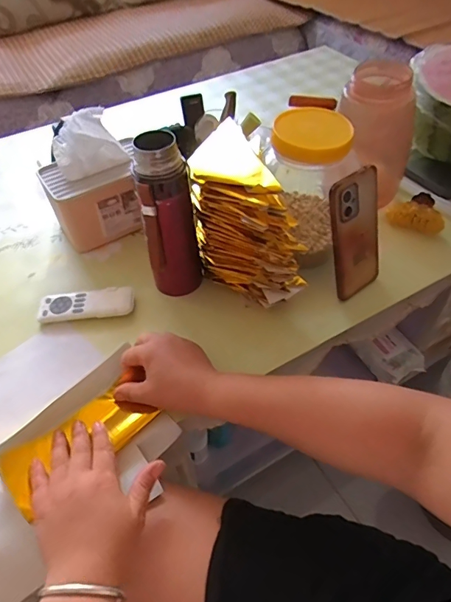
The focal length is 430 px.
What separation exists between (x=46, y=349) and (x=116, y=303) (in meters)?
0.10

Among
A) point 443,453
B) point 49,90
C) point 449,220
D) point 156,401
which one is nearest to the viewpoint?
point 443,453

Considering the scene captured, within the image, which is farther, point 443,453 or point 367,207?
point 367,207

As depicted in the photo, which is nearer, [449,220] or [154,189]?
[154,189]

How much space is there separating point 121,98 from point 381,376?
45.51 inches

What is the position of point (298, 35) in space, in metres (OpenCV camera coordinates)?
(0.264, -0.955, 1.548)

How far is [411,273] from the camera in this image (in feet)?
2.15

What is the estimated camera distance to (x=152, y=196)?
18.66 inches

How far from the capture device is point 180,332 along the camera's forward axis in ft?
1.88

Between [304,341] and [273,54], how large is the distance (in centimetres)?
140.0

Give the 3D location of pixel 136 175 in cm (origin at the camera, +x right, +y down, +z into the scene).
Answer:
(-9.7, -13.7, 47.1)

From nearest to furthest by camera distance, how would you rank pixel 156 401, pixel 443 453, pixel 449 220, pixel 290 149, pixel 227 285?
1. pixel 443 453
2. pixel 156 401
3. pixel 290 149
4. pixel 227 285
5. pixel 449 220

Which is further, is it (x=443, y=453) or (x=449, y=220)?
(x=449, y=220)

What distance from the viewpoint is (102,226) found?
645 millimetres

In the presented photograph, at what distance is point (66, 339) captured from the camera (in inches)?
21.84

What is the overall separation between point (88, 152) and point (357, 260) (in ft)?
1.34

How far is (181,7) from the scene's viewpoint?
5.315 ft

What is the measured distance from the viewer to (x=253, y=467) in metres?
0.84

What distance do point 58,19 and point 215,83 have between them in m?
0.92

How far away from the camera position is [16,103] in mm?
1251

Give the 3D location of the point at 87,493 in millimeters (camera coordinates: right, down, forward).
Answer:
(-121, 169, 376)

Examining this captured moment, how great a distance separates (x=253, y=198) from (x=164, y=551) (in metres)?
0.35

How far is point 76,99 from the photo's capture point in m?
1.32
